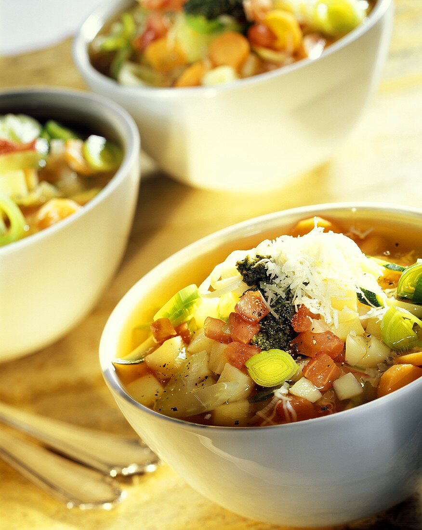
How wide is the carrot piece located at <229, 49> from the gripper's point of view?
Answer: ~2.2 centimetres
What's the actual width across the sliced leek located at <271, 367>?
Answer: ~1.8 centimetres
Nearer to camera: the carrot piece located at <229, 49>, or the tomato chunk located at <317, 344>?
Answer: the tomato chunk
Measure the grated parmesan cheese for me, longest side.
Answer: ~4.8 centimetres
